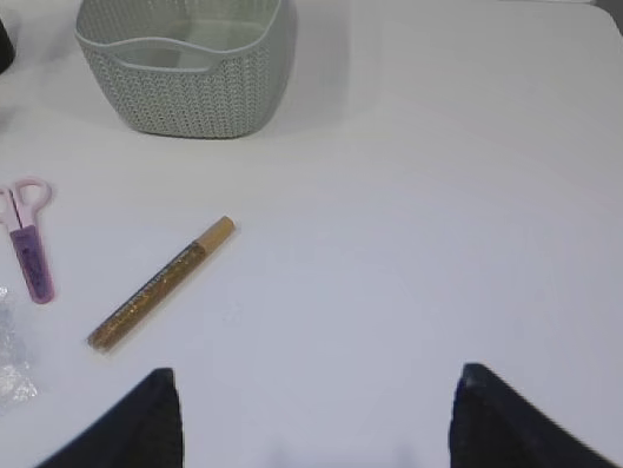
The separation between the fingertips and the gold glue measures twenty-nine centimetres.
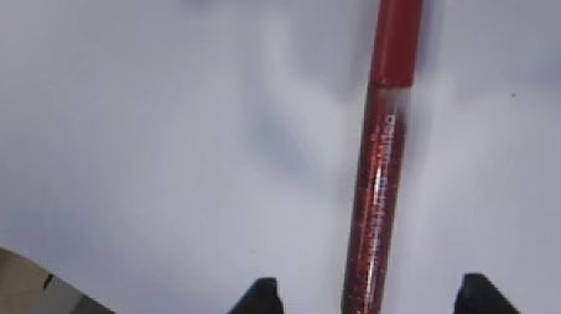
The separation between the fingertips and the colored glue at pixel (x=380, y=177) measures eight centimetres.
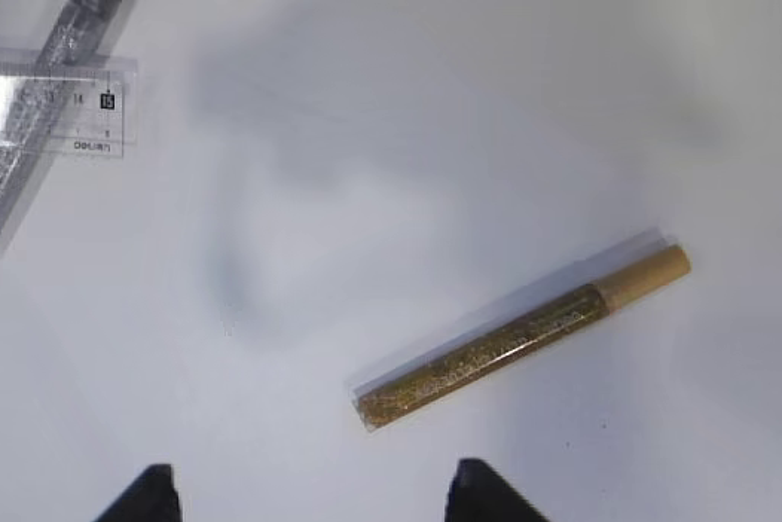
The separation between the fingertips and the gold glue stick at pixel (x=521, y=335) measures seventeen centimetres.
